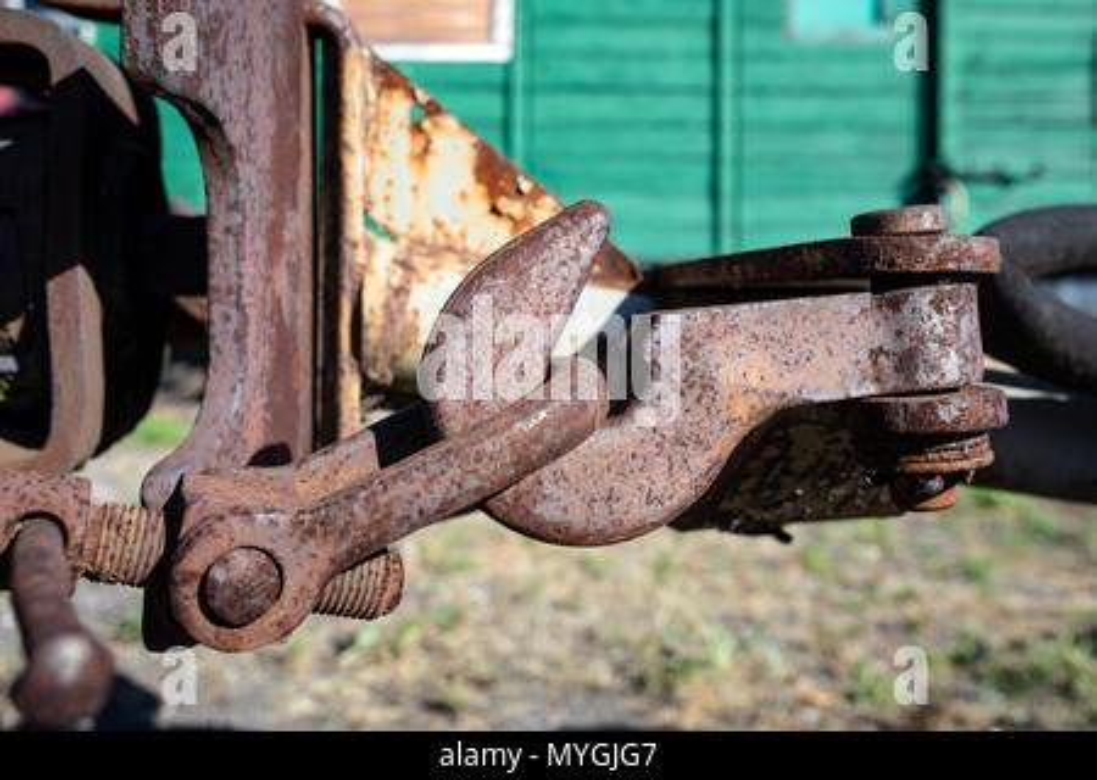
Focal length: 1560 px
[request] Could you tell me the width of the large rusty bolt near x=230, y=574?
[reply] 2.1 inches
